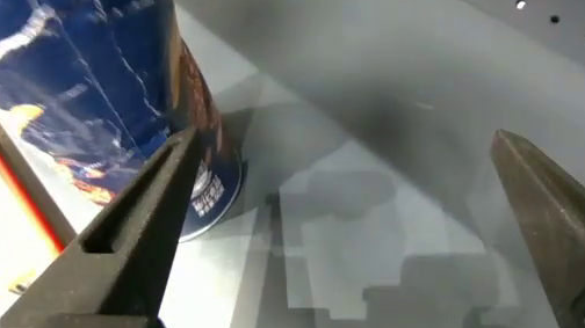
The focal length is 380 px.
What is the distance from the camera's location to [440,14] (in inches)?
11.07

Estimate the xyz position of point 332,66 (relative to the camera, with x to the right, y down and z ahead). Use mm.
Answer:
(27, -66, 255)

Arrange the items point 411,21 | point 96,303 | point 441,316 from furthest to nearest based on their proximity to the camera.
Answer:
point 411,21
point 441,316
point 96,303

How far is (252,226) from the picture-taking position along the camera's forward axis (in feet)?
0.631

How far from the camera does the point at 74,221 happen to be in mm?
197

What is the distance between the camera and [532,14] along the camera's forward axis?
252 mm

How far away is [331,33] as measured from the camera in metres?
0.276

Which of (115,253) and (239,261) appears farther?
(239,261)

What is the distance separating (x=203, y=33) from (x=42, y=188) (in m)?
0.146

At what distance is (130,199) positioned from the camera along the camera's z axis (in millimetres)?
90

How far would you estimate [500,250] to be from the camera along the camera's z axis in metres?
0.179

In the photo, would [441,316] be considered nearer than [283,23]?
Yes

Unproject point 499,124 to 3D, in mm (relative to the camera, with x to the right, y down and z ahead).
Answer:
(127, -24, 223)

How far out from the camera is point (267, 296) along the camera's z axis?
173mm

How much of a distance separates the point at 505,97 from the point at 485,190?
0.247ft

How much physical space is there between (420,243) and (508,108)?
0.376 feet

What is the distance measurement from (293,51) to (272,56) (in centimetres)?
1.5

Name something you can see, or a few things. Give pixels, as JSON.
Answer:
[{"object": "standing can", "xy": [69, 71]}]
